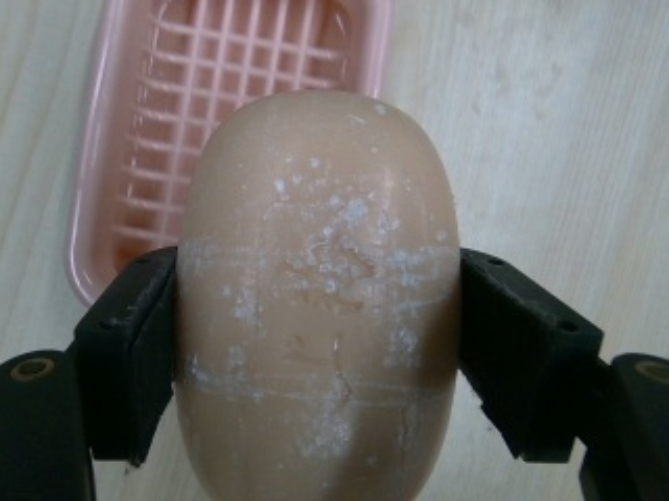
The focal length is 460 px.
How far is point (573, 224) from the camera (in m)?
0.167
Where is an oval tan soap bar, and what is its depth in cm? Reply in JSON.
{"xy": [318, 247], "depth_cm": 7.5}
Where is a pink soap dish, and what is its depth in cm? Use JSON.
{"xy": [195, 57], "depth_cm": 15.7}
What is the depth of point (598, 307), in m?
0.168
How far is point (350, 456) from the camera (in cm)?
7.5
